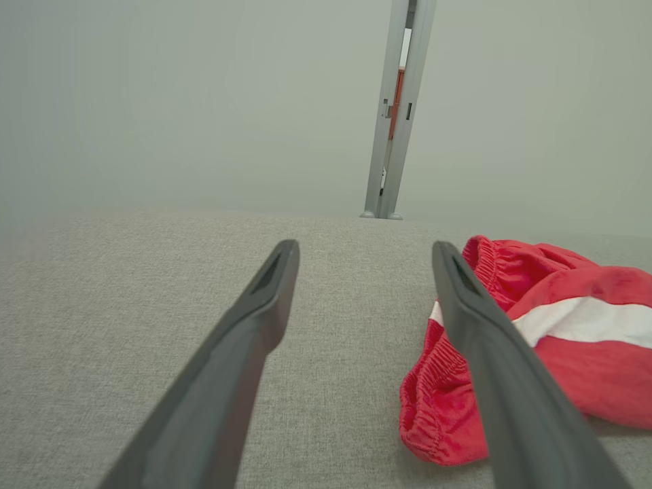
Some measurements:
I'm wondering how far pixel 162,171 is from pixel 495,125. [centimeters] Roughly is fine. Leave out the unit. 75
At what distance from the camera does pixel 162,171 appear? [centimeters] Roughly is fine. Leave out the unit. 75
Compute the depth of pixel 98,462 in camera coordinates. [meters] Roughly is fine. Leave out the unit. 0.19
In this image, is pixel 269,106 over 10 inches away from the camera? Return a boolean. True
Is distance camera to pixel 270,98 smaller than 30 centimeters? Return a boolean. False
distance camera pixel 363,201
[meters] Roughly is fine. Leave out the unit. 0.80
